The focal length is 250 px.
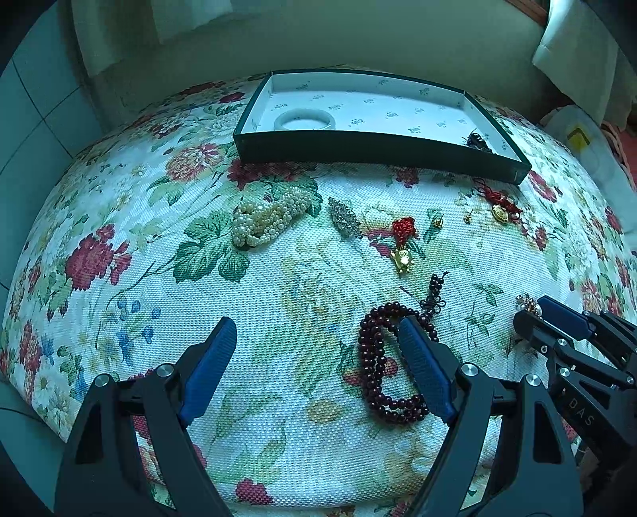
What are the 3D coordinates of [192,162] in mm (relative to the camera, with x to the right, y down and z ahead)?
(-137, -103, 230)

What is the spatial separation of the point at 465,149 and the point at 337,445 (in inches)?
10.35

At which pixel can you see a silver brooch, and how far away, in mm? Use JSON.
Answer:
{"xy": [344, 216], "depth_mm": 177}

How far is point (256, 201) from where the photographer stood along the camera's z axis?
0.636ft

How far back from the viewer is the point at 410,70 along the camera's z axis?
469mm

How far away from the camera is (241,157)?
0.703 feet

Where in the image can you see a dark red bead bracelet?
(378, 365)

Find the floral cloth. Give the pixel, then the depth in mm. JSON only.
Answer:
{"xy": [119, 318], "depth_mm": 141}

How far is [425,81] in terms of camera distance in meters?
0.296

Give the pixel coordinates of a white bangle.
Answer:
(305, 115)

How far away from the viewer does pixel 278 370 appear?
5.14 inches

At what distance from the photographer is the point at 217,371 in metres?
0.088

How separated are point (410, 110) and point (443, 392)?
353 millimetres

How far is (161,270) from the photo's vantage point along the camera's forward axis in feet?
0.535

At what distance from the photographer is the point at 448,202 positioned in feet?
0.653

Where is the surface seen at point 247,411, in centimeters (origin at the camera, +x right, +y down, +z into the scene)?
(-4.1, 8.9, 11.7)

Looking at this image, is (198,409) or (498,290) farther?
(498,290)

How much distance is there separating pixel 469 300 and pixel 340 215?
0.114m

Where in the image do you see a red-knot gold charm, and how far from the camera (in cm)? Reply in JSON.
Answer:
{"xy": [400, 249], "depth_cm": 16.8}

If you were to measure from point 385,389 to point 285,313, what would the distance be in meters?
0.077

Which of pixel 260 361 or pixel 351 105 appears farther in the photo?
pixel 351 105

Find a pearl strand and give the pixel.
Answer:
[266,219]

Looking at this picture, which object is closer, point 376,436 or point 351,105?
point 376,436
